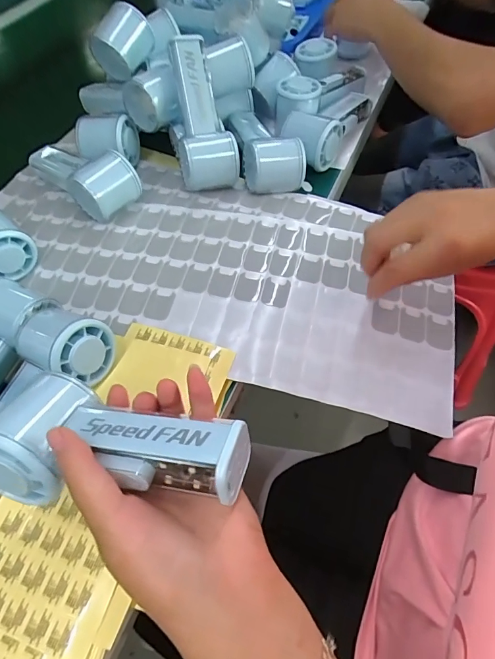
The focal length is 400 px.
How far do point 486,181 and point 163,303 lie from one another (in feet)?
1.888

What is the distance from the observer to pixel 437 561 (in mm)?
308

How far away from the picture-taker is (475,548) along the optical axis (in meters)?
0.215

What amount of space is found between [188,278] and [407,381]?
22.5cm

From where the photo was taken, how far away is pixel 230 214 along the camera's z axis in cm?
44.4

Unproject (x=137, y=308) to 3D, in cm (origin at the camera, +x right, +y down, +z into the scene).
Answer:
(-10.5, -2.0, 38.3)

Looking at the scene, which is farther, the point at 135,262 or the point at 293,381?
the point at 135,262

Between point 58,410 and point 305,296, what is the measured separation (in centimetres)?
23.6

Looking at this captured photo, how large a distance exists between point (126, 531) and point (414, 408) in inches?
9.87

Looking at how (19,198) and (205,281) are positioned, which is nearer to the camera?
(205,281)

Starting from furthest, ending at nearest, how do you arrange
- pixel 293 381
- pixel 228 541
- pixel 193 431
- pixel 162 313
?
pixel 162 313 → pixel 293 381 → pixel 193 431 → pixel 228 541

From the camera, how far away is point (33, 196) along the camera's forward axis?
0.492 meters

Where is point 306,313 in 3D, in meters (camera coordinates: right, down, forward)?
(0.054, -0.015, 0.370)

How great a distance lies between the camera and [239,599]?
0.558 ft

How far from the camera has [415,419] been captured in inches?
13.05

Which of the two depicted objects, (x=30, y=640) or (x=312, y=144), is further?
(x=312, y=144)

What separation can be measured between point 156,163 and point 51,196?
13.6cm

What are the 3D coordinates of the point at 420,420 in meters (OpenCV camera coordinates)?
(0.143, 0.075, 0.331)

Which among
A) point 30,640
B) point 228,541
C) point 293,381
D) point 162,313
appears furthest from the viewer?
point 162,313

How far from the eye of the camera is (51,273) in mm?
417

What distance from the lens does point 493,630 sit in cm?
18.2

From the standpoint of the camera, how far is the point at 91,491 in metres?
0.187
